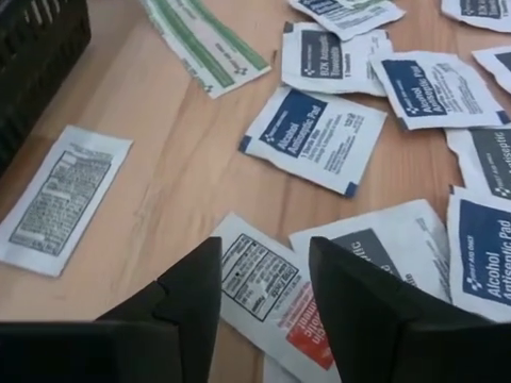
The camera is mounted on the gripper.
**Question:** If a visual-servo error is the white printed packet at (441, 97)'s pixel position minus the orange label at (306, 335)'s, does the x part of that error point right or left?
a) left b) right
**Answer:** b)

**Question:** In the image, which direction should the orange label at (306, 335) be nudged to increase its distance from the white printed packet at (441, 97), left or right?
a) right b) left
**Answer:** b)

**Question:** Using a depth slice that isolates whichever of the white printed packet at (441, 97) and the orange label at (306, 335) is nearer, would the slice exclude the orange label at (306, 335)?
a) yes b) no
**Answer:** b)

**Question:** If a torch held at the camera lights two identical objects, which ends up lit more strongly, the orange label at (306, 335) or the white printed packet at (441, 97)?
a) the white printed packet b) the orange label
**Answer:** b)

